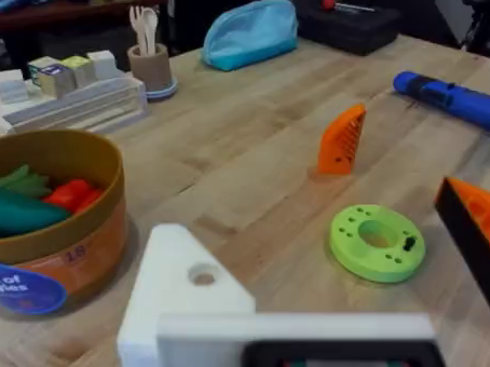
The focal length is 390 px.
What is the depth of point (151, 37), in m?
0.603
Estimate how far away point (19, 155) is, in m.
0.349
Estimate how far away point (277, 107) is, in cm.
61.2
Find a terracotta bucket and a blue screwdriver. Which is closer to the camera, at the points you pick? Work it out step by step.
Terracotta bucket: at (29, 264), depth ≈ 26.6 cm
Blue screwdriver: at (461, 100), depth ≈ 59.0 cm
Comparison: 26.6 < 59.0
Answer: terracotta bucket
